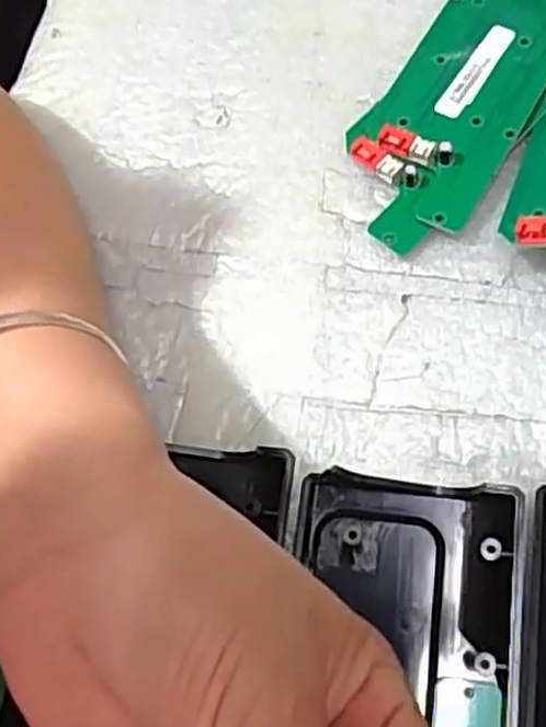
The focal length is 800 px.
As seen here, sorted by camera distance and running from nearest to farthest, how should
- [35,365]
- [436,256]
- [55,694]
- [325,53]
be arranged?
[55,694]
[35,365]
[436,256]
[325,53]

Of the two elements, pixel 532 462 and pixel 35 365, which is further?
pixel 532 462

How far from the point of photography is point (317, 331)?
0.286 meters

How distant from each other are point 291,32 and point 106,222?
0.378 feet

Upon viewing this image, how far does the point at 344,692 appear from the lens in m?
0.184

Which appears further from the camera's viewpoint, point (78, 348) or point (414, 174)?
point (414, 174)

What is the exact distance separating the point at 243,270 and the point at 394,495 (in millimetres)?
99

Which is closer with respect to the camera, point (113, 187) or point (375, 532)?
point (375, 532)

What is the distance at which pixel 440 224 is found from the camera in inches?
11.15

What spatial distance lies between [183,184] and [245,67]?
61 mm

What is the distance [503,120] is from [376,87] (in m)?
0.055

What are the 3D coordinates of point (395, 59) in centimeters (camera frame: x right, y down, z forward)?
(5.0, -12.6, 31.8)

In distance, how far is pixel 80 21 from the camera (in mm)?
347

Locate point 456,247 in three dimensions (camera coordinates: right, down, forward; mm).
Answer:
(68, -43, 287)

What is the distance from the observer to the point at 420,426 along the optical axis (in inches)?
10.58

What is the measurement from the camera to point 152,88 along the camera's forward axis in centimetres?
32.8

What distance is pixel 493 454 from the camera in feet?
0.860

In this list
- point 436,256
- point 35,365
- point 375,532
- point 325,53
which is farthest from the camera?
point 325,53

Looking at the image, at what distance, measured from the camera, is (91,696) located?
0.591 ft

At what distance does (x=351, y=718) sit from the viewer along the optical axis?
0.184 m

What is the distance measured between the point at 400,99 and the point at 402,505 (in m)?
0.157

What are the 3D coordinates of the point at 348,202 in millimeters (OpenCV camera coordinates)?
(29, -62, 300)

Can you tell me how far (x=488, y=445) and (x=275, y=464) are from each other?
0.071 m
